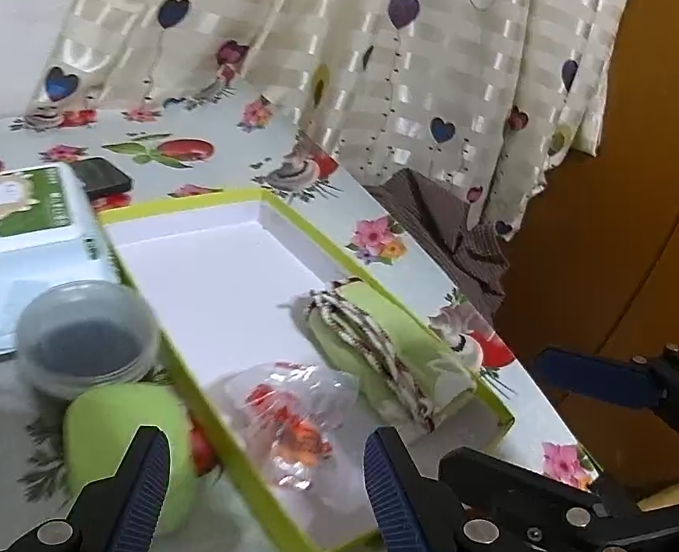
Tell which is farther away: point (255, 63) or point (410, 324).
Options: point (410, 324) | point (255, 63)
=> point (255, 63)
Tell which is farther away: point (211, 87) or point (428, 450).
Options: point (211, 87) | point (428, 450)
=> point (211, 87)
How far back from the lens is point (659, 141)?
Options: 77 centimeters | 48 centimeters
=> 77 centimeters
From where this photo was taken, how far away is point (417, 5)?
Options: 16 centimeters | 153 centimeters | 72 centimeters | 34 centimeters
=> 72 centimeters
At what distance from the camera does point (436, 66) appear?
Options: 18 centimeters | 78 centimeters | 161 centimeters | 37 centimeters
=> 78 centimeters
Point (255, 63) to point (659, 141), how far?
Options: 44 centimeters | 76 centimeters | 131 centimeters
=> 76 centimeters
